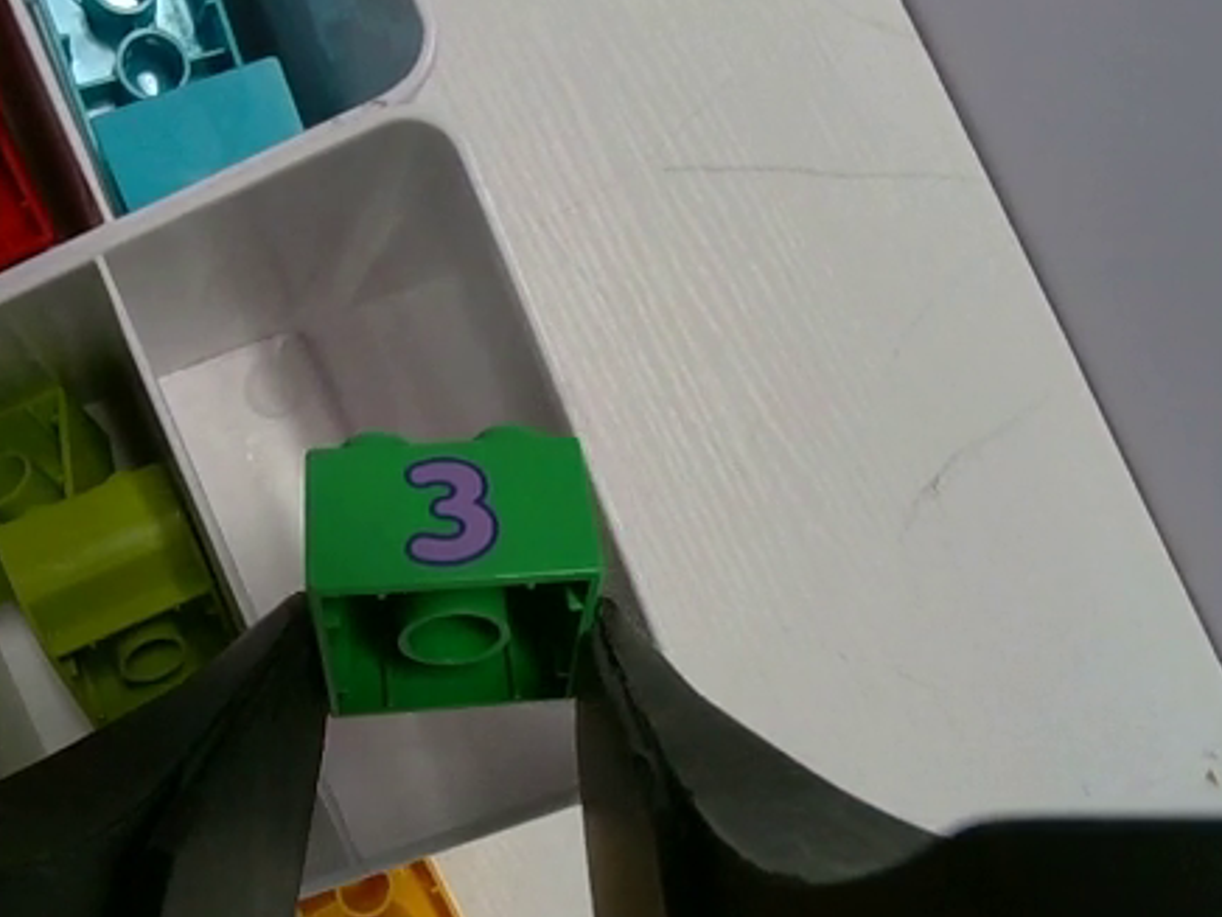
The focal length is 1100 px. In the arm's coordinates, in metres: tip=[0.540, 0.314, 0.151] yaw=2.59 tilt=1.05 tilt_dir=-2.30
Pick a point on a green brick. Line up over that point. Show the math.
Green brick: at (449, 551)
Where the gripper would land: (450, 620)
Gap right in the image ≈ -0.005 m
Gap up in the image ≈ 0.008 m
Image right, in the arm's axes = (cos(yaw), sin(yaw)) = (cos(2.59), sin(2.59)) = (-0.852, 0.524)
Image up, in the arm's axes = (-sin(yaw), cos(yaw)) = (-0.524, -0.852)
Move = gap right × image right + gap up × image up = -0.005 × (-0.852, 0.524) + 0.008 × (-0.524, -0.852) = (0.000, -0.009) m
Target = tip + move = (0.540, 0.314) + (0.000, -0.009) = (0.540, 0.305) m
Distance to move = √(0.000² + (-0.009)²) = 0.009 m
Lined up already (within 0.02 m)? 0.009 < 0.02, so yes
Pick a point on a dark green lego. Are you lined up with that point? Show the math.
Dark green lego: at (107, 567)
Where the gripper would land: (450, 620)
Gap right in the image ≈ -0.047 m
Gap up in the image ≈ 0.010 m
Image right, in the arm's axes = (cos(yaw), sin(yaw)) = (cos(2.59), sin(2.59)) = (-0.852, 0.524)
Image up, in the arm's axes = (-sin(yaw), cos(yaw)) = (-0.524, -0.852)
Move = gap right × image right + gap up × image up = -0.047 × (-0.852, 0.524) + 0.010 × (-0.524, -0.852) = (0.035, -0.033) m
Target = tip + move = (0.540, 0.314) + (0.035, -0.033) = (0.575, 0.281) m
Distance to move = √(0.035² + (-0.033)²) = 0.048 m
Lined up (within 0.02 m)? 0.048 ≥ 0.02, so no
